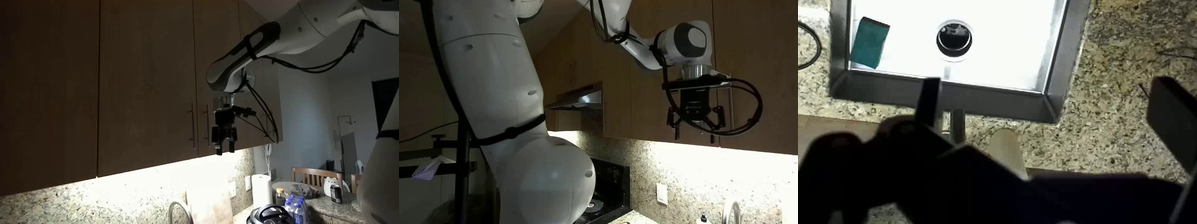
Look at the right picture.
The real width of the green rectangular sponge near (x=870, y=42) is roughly 7.0 centimetres.
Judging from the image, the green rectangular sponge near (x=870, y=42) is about 12.0 centimetres long.
